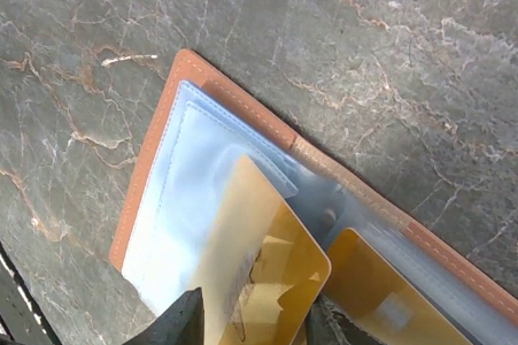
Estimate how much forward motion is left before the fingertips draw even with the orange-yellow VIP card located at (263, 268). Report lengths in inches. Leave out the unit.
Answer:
0.4
